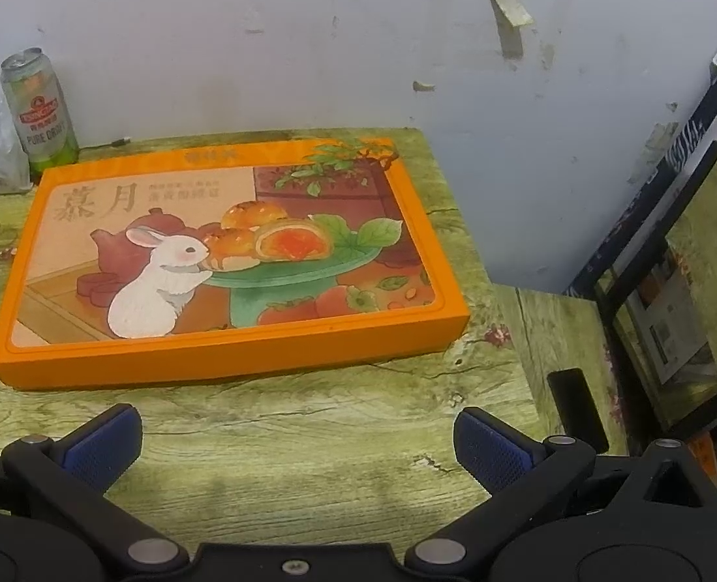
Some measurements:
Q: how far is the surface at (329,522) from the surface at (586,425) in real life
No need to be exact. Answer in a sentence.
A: It's about 595 millimeters.
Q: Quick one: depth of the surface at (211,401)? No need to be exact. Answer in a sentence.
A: The surface at (211,401) sits about 381 millimeters away.
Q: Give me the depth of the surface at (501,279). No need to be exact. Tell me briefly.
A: Maybe 984 millimeters.
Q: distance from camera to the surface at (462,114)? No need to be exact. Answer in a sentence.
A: I'd estimate 655 millimeters.
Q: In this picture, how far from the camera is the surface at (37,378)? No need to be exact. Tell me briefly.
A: 336 millimeters.
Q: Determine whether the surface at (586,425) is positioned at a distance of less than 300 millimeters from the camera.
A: no
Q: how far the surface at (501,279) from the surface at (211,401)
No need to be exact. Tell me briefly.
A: About 741 millimeters.
